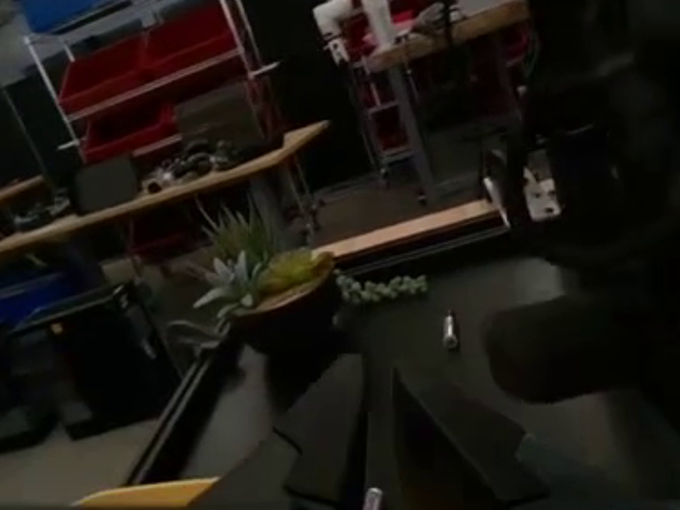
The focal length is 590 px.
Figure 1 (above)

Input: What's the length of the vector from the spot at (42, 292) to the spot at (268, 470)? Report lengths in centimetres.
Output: 313
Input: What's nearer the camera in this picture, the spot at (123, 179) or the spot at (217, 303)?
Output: spot at (217, 303)
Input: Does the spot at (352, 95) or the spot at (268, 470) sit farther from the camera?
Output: spot at (352, 95)
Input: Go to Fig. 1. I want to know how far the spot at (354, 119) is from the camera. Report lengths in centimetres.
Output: 350
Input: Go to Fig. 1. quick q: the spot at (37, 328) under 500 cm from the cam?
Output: yes
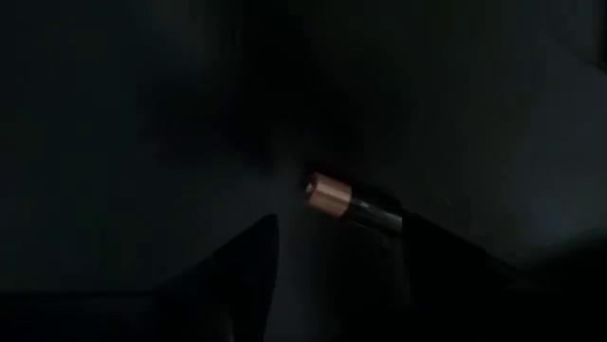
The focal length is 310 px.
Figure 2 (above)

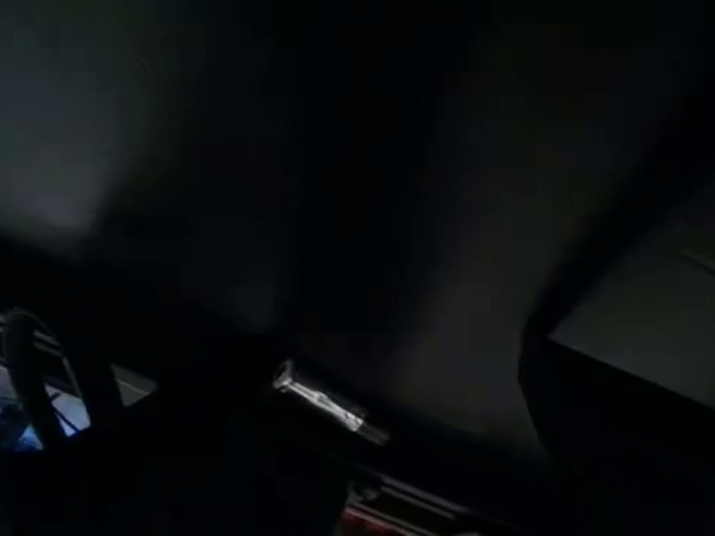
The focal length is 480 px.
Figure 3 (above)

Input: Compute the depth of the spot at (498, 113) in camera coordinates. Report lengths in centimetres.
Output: 7
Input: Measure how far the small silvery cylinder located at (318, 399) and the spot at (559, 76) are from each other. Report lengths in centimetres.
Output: 12
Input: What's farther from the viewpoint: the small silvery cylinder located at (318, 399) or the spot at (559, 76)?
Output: small silvery cylinder located at (318, 399)
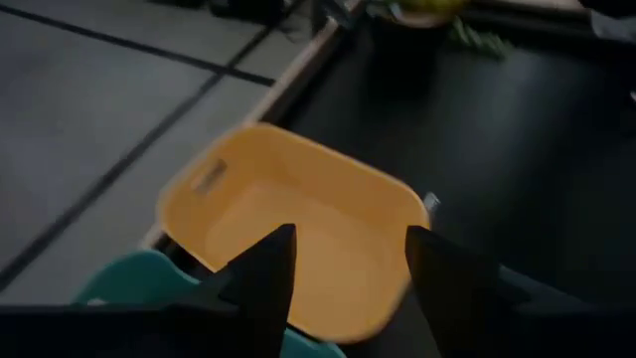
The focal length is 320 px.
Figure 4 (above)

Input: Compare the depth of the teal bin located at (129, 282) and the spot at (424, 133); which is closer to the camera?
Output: teal bin located at (129, 282)
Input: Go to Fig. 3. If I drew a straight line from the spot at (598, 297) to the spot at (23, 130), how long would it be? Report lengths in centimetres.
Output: 13
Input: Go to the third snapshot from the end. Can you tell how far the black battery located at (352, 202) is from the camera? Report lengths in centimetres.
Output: 13
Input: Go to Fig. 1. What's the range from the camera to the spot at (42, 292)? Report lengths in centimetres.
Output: 283
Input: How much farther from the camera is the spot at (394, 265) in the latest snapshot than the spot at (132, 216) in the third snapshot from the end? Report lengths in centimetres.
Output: 10
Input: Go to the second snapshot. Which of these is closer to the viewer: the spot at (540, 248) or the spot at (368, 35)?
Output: spot at (368, 35)
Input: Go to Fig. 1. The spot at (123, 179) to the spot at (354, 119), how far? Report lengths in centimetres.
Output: 143
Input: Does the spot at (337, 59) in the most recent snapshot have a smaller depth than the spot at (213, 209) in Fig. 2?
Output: no
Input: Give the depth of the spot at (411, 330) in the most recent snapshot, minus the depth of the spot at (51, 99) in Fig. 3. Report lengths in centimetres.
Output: 11
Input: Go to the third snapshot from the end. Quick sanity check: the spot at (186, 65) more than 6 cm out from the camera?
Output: yes
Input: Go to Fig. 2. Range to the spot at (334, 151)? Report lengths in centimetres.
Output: 13
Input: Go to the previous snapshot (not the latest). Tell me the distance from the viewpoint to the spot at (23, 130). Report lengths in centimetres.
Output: 11
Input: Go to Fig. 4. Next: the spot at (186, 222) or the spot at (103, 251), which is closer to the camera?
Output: spot at (186, 222)
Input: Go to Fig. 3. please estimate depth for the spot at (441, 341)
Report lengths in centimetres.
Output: 12
